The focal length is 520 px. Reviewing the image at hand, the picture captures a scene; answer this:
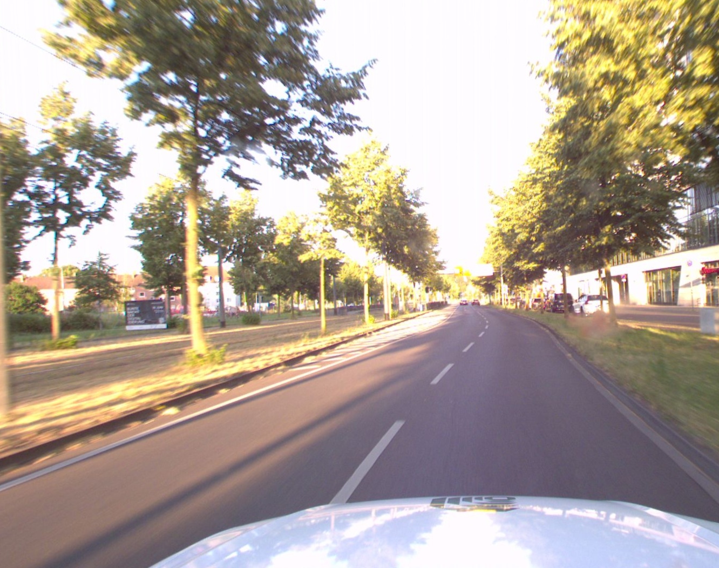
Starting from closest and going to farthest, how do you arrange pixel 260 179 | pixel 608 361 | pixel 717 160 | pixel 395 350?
pixel 608 361 → pixel 717 160 → pixel 260 179 → pixel 395 350

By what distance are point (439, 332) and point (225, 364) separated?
39.7ft

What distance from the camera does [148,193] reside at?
110ft

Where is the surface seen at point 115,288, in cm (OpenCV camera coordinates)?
(-1913, 40, 4775)

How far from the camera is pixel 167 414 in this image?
7.84m

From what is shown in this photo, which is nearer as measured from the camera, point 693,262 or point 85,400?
point 85,400

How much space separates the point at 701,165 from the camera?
11962 millimetres

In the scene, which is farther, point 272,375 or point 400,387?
point 272,375

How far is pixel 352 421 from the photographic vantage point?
21.8ft

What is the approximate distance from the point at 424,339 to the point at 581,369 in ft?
30.6

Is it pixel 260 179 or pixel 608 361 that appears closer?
pixel 608 361

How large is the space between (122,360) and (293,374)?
6555mm

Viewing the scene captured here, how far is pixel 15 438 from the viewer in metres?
6.15

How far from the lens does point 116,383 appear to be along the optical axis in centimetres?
985

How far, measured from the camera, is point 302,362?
44.1ft

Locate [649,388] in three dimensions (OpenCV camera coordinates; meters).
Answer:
(3.75, 1.34, 6.13)

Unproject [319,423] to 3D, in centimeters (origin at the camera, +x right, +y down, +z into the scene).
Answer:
(-43, 170, 664)

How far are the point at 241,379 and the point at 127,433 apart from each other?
158 inches

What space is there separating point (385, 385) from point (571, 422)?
3.93 m

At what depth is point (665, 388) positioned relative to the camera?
20.0 ft

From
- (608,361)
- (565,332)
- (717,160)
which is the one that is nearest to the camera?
(608,361)

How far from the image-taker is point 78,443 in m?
6.34

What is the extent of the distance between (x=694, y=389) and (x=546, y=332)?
1570cm
